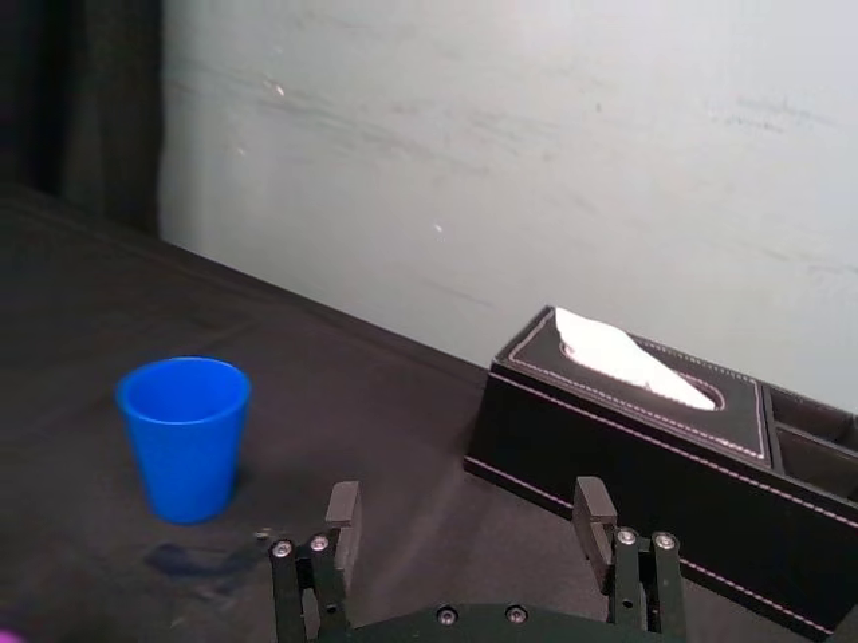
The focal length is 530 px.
How long would the blue cup be if I held it up to a ruler? Roughly is fine. Spell it out.
ninety-six millimetres

How wide must the gripper open to fit around the blue cup? Roughly is fine. Spell it out.
sixty millimetres

What is the distance between the camera and the blue cup? Roughly is fine. Spell it out.
two hundred sixty-three millimetres

